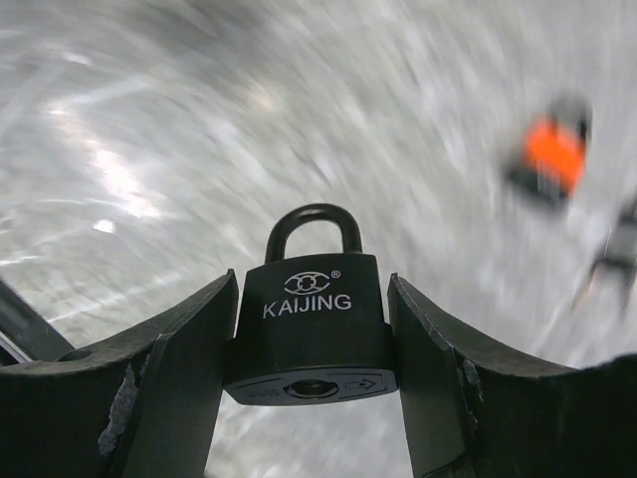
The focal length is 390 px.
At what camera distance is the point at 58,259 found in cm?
25.4

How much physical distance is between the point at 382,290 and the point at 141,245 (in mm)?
166

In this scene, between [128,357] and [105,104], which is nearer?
[128,357]

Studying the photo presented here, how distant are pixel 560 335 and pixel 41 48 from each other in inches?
16.01

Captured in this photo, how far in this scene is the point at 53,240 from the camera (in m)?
0.253

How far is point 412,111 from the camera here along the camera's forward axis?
0.874 ft

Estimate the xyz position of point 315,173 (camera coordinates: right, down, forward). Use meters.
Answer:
(-0.007, -0.043, 0.264)

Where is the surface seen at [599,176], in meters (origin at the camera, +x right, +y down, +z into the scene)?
(0.201, -0.044, 0.283)

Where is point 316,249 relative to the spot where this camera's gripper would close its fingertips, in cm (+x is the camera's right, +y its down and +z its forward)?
(-0.1, -1.0, 12.0)

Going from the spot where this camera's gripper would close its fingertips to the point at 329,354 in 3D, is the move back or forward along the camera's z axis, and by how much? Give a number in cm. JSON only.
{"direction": "back", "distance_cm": 3.4}

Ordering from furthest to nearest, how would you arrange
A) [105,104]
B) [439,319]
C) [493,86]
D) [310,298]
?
[493,86] > [105,104] > [310,298] > [439,319]

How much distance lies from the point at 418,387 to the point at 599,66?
0.976 ft

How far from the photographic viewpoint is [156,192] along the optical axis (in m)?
0.256

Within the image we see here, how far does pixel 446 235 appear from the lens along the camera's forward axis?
0.277 metres

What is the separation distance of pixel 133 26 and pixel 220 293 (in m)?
0.215

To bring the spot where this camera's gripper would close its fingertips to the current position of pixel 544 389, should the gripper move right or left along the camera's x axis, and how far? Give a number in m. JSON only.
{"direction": "right", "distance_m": 0.030}

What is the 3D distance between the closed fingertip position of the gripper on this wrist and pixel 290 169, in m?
0.131

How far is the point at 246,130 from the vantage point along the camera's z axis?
25.8 cm

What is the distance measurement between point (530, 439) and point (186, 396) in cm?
7.3

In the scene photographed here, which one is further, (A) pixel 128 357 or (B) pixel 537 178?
(B) pixel 537 178

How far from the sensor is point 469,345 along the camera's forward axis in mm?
81

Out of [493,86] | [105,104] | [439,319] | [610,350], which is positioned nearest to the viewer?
[439,319]

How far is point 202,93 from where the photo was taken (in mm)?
253

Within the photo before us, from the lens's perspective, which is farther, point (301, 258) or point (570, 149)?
point (570, 149)

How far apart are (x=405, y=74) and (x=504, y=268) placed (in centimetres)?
15.4

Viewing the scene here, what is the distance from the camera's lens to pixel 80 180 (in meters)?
0.251

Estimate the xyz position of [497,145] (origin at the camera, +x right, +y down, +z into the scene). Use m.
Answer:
(0.121, -0.064, 0.274)
